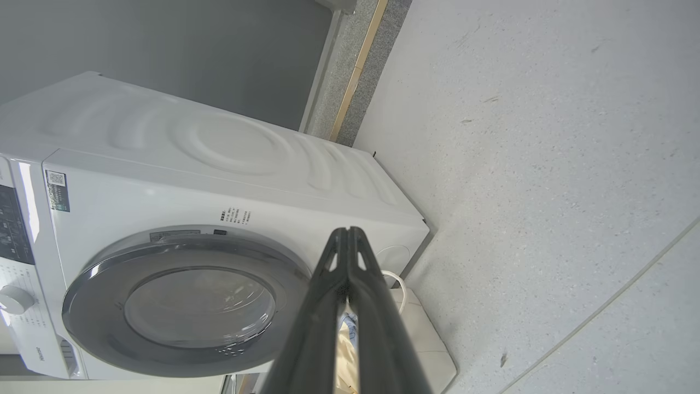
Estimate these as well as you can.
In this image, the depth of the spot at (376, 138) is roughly 992mm.
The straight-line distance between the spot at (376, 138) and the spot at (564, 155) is 643mm.
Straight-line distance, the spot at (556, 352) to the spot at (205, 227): 589mm.
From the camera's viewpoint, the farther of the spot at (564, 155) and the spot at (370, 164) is the spot at (370, 164).
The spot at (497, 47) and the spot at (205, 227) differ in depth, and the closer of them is the spot at (205, 227).
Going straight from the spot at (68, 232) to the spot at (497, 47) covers 884mm.
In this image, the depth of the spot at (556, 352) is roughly 372mm.
